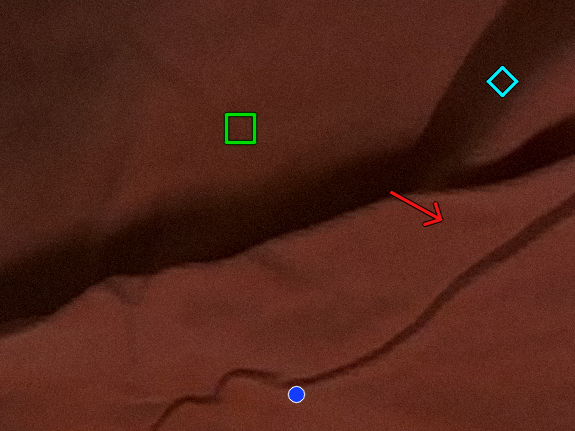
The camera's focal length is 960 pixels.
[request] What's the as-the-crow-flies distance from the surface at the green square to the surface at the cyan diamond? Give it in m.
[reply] 0.061 metres
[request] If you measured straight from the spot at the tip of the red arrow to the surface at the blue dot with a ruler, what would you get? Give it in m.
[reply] 0.057 metres
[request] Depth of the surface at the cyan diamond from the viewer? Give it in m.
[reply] 0.209 metres
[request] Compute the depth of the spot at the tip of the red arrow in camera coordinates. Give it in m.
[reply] 0.208 metres
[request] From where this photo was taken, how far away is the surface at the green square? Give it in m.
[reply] 0.229 metres
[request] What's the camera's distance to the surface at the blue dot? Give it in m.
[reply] 0.231 metres
